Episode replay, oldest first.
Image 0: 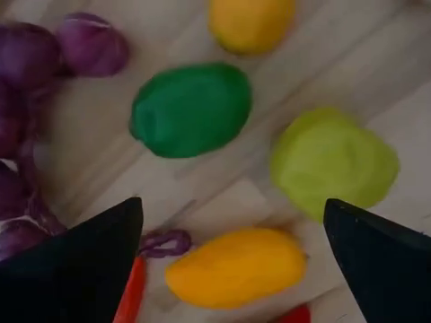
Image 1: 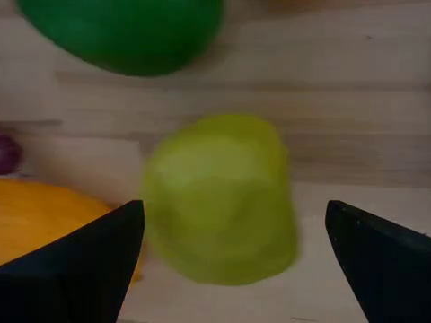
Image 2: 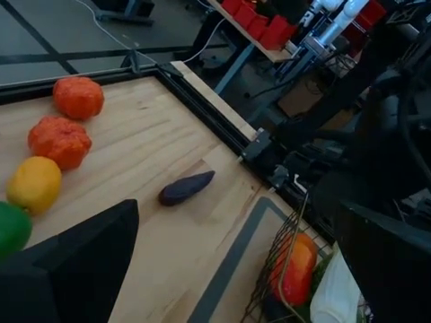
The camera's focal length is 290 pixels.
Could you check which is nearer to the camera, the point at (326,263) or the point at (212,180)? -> the point at (326,263)
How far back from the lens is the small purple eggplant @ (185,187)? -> 50.5cm
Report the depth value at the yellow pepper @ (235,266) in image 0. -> 22.5cm
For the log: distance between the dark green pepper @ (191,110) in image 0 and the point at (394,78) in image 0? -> 14.3cm
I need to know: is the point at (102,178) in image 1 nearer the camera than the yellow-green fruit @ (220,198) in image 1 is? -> no
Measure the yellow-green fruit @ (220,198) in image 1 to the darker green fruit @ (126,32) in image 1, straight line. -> 6.7cm
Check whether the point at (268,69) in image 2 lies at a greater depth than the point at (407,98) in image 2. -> yes
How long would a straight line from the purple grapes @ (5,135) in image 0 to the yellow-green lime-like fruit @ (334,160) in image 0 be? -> 22.7cm
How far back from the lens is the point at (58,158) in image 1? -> 18.5cm
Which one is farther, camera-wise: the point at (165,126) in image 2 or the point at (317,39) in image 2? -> the point at (317,39) in image 2
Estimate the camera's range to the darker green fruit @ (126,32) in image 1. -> 9.9cm
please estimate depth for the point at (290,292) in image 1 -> 18.1cm
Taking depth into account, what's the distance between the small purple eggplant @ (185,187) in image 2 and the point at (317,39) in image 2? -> 207.1cm
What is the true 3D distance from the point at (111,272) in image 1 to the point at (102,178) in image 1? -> 11.5cm
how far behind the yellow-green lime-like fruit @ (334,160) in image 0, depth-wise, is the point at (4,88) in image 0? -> 3.9cm
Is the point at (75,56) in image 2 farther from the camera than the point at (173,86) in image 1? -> yes
